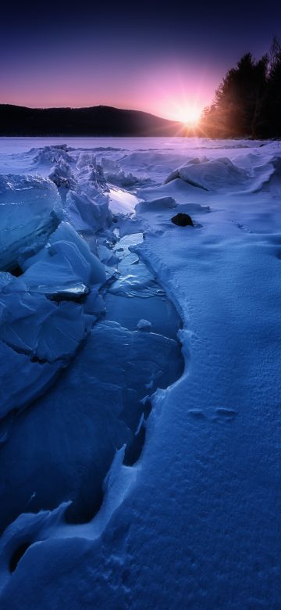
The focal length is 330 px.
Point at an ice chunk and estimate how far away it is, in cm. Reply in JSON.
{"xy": [62, 265], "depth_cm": 275.4}
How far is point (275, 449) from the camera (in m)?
1.881
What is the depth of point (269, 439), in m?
1.907
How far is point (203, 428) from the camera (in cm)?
195.3
